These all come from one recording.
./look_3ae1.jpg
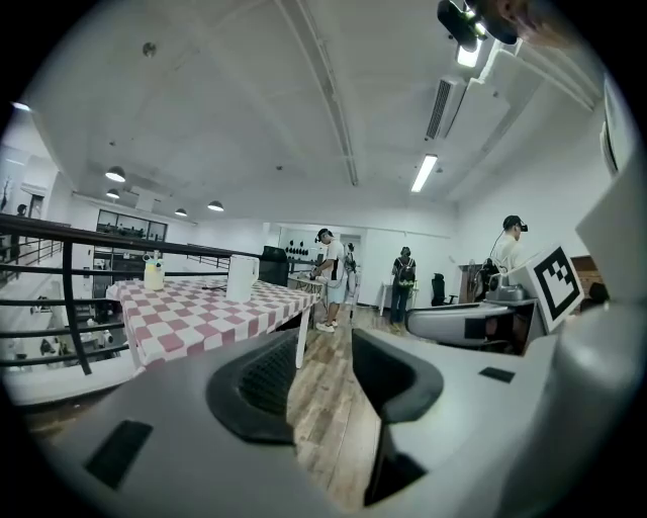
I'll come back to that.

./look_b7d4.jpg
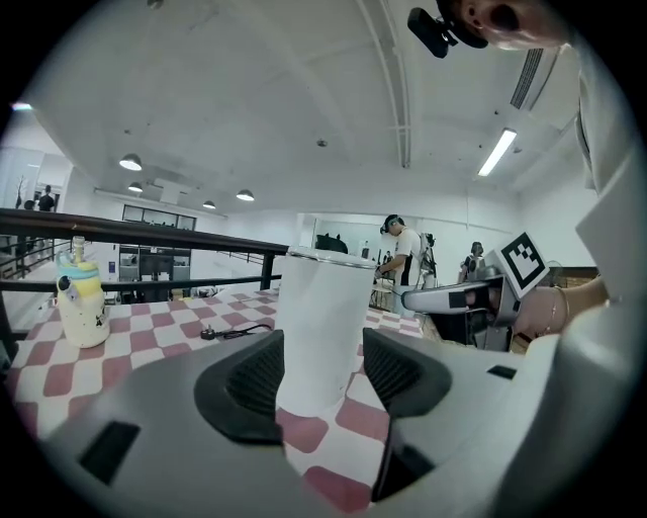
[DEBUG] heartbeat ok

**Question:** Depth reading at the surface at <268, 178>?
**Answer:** 16.0 ft.

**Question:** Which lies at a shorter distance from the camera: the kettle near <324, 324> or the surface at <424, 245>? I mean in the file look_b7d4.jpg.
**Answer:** The kettle near <324, 324>.

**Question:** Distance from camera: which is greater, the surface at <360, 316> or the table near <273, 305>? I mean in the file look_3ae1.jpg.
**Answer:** The surface at <360, 316>.

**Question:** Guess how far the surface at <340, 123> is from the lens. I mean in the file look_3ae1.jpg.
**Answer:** 6.9 ft.

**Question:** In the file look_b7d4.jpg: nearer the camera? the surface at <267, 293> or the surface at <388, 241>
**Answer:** The surface at <267, 293>.

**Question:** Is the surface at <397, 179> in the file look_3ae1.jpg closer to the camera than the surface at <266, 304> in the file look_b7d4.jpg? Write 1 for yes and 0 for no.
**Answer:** 0

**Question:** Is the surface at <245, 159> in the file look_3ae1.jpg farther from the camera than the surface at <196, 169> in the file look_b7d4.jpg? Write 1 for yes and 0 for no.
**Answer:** 0

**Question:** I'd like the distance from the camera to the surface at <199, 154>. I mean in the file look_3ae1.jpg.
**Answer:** 9.9 ft.

